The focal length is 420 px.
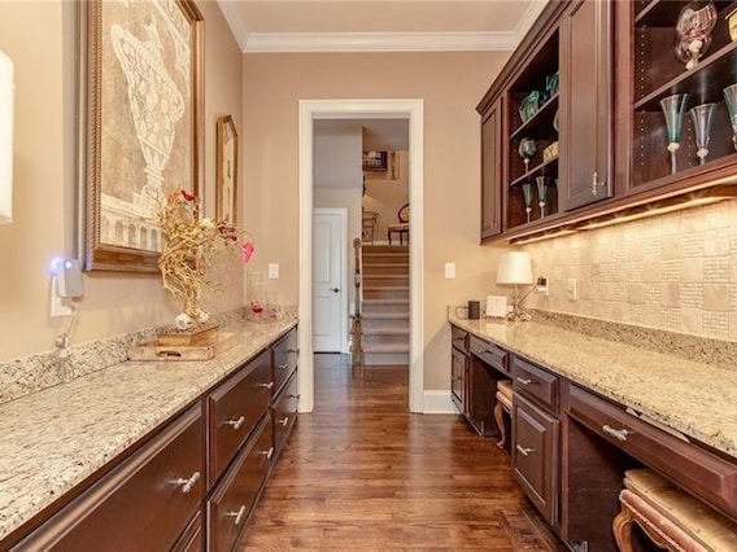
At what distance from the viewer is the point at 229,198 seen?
298 cm

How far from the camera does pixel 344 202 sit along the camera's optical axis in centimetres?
649

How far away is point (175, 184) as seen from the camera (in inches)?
81.2

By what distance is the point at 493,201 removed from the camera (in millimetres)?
3116

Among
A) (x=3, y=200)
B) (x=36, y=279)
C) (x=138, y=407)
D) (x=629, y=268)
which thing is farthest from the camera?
(x=629, y=268)

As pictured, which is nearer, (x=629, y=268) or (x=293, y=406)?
(x=629, y=268)

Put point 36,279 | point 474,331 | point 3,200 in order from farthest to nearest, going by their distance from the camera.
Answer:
1. point 474,331
2. point 36,279
3. point 3,200

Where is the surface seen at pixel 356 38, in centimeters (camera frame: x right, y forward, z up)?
(-10, 335, 191)

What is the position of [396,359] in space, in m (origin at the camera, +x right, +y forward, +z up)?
(0.35, 5.25, -1.05)

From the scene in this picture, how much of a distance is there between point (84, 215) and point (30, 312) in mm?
373

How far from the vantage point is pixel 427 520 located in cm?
195

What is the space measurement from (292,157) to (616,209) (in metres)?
2.50

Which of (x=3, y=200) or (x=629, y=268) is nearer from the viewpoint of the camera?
(x=3, y=200)

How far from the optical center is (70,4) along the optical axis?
1.36 metres

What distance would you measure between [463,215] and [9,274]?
9.67ft

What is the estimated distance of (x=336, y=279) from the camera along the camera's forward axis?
640 cm

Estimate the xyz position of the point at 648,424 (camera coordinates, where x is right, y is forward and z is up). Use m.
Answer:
(0.76, 1.12, -0.40)

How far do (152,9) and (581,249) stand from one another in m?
2.51

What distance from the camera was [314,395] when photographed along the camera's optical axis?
3.92 meters

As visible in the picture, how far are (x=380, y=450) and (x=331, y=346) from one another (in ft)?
11.9

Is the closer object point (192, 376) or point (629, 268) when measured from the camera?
point (192, 376)

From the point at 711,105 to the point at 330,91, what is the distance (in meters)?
2.66

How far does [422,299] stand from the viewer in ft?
11.2
